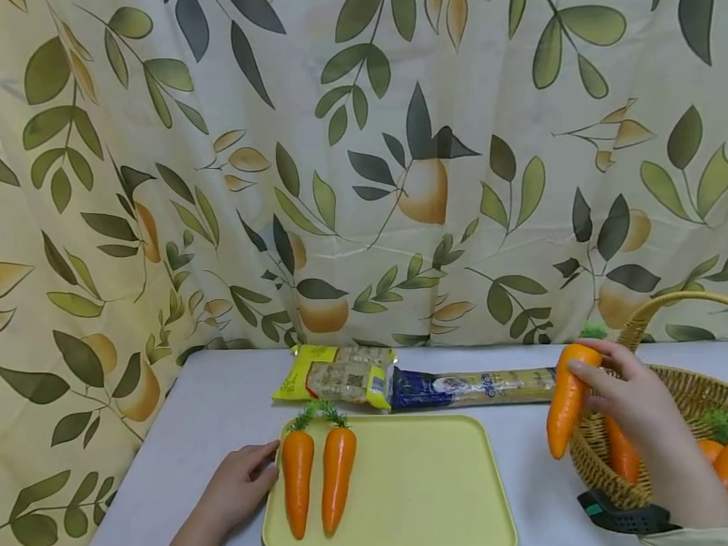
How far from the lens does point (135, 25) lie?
0.53 m

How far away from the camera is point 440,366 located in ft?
2.50

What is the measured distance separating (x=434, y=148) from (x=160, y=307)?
0.51 metres

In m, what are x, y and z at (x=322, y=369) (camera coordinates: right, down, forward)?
(-0.071, 0.180, 0.750)

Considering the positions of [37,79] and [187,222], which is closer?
[37,79]

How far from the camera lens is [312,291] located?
2.608 feet

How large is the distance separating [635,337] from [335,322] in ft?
1.48

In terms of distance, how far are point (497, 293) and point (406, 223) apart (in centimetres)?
20.4

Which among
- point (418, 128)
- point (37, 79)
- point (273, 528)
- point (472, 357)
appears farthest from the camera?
point (472, 357)

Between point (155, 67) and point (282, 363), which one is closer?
point (155, 67)

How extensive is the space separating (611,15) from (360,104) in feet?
0.99

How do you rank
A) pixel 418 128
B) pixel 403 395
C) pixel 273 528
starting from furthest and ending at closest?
pixel 403 395 → pixel 418 128 → pixel 273 528

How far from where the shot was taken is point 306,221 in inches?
27.61

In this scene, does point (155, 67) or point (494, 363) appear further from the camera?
point (494, 363)

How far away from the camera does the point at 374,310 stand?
0.80 meters

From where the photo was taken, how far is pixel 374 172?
0.66 metres

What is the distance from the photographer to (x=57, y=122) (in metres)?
0.48

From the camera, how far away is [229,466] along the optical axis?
59.1cm

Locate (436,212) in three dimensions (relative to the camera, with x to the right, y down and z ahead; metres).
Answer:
(0.109, -0.103, 0.702)

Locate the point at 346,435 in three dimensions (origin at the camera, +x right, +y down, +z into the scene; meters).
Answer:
(-0.027, 0.260, 0.646)

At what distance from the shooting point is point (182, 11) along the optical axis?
559mm

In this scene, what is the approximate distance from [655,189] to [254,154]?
0.59 meters

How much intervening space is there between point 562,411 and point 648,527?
0.13 meters
